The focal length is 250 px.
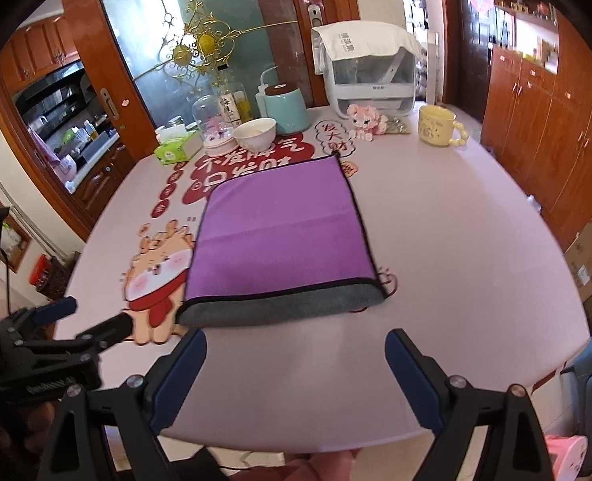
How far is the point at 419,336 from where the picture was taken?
9.94 inches

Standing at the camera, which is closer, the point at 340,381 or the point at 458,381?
the point at 458,381

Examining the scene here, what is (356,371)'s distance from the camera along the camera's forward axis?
9.58 inches

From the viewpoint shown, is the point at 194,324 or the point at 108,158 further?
the point at 108,158

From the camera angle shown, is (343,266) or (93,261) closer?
(343,266)

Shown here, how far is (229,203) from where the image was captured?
469 millimetres

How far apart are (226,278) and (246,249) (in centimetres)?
5.7

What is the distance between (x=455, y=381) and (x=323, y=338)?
224 millimetres

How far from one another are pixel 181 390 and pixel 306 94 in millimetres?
876

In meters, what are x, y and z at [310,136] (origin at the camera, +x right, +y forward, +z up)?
(0.039, 0.601, 0.276)

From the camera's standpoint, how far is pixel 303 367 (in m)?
0.26

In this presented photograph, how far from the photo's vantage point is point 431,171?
43.9 cm

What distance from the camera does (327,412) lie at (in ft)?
0.71

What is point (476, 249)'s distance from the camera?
30.9cm

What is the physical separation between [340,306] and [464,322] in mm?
172

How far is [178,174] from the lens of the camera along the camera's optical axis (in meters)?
0.62

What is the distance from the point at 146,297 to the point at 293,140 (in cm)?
50.3

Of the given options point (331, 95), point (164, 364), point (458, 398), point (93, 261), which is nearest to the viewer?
point (458, 398)

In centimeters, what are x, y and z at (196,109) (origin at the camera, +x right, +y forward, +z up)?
(-25.8, 53.6, 35.1)

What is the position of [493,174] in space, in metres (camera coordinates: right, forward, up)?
(0.456, 0.411, 0.167)

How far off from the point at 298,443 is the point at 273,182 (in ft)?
1.47

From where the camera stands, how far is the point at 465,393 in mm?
57

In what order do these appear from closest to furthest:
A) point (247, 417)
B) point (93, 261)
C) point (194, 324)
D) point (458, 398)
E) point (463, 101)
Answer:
point (458, 398) < point (247, 417) < point (194, 324) < point (93, 261) < point (463, 101)
